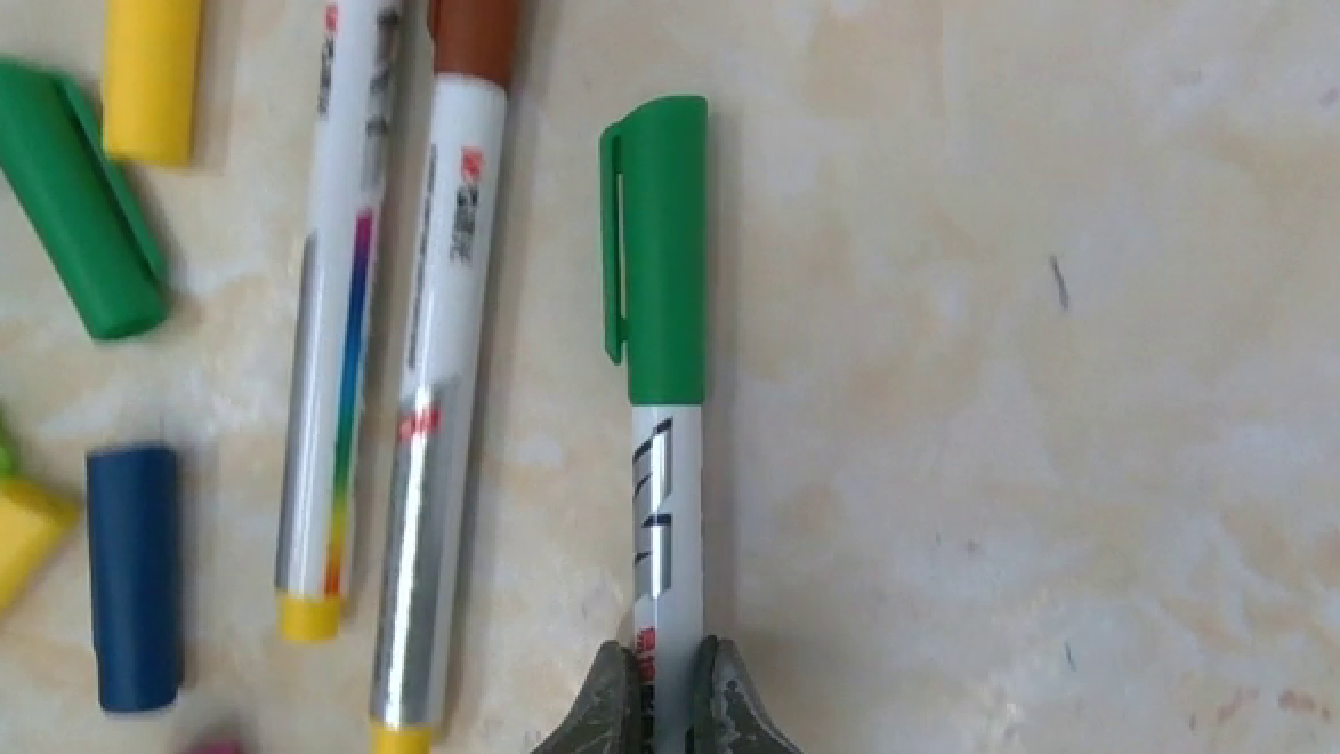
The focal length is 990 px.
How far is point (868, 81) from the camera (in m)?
0.14
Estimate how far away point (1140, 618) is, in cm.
14.6
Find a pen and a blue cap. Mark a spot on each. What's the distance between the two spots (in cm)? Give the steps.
Pen: at (373, 58), depth ~ 13.6 cm
Blue cap: at (131, 469), depth ~ 14.5 cm
Gap across the image ~ 6.8 cm
Depth gap = 14.5 - 13.6 = 0.9 cm
Distance = sqrt(gap across the image**2 + depth gap**2) = sqrt(6.8**2 + 0.9**2) = 6.9 cm
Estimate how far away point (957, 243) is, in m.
0.14
